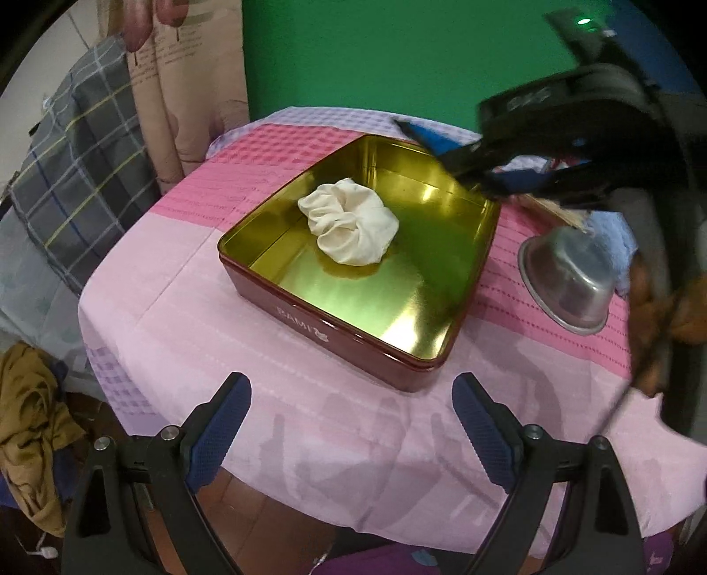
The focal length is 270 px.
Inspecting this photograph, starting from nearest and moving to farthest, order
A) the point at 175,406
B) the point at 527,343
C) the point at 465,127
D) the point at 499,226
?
the point at 175,406 → the point at 527,343 → the point at 499,226 → the point at 465,127

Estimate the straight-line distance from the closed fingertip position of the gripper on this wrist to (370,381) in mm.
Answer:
50

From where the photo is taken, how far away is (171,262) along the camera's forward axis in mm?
243

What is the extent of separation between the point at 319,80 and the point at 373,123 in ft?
0.639

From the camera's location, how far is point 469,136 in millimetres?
409

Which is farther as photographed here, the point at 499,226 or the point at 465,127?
the point at 465,127

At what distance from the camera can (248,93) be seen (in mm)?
522

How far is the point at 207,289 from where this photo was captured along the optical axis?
22.1 centimetres

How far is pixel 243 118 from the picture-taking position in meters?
0.519

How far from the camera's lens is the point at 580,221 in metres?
0.216

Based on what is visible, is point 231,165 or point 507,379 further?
point 231,165

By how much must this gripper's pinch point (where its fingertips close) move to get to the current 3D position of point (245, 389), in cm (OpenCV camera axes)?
(-4.4, 0.2, -2.7)

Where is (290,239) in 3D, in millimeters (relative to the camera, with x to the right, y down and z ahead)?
(-57, -57, 248)

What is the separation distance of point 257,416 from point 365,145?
307 mm

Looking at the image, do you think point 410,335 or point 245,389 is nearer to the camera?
point 245,389

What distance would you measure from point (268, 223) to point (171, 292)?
4.57 inches

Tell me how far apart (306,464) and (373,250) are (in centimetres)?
16.9

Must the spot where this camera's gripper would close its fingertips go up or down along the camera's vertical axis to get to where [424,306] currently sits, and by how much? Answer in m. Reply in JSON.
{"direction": "up", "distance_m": 0.030}

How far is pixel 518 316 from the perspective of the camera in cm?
20.2

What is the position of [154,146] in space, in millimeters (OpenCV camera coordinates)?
(-415, -324, 391)

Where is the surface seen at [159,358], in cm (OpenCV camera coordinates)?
(-16.0, 4.9, 18.2)

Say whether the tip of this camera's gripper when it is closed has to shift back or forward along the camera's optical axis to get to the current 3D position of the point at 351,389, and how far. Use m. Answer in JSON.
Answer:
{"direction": "forward", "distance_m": 0.042}

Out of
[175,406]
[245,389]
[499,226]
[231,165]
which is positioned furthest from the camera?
[231,165]

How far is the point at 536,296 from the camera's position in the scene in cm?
21.1

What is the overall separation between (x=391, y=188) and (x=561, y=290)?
0.213 metres

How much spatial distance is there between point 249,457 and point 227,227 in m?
0.229

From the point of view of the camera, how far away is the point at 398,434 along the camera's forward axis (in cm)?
15.5
